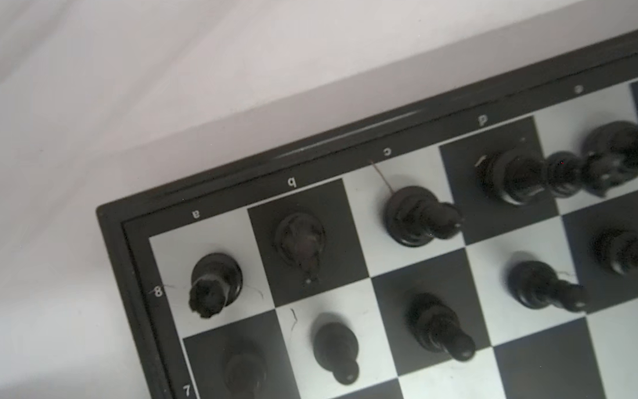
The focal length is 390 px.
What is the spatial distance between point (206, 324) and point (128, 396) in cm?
5.4

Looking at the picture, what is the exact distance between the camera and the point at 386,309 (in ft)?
0.47

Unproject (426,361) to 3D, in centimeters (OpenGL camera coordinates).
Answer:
(3.8, -5.5, -14.7)

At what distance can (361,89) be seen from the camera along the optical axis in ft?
0.54

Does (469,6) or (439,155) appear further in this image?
(469,6)

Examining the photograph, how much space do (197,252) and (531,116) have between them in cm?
12.7

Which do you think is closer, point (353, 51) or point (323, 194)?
point (323, 194)

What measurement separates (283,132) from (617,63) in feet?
0.40

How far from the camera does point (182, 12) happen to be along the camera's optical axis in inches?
6.01

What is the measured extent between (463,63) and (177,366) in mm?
157

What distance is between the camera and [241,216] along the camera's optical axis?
13.7 cm

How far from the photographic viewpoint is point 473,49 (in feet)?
0.56

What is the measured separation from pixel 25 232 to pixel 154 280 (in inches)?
2.48

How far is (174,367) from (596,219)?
16.0cm

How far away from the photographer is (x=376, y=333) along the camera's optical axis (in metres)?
0.14

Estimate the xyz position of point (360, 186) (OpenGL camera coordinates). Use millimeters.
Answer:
(14, 4, -143)

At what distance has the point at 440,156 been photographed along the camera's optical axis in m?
0.15

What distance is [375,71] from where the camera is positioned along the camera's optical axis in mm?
164

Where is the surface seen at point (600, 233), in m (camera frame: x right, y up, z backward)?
(0.099, -0.012, -0.156)

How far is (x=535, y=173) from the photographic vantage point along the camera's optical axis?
13.3cm
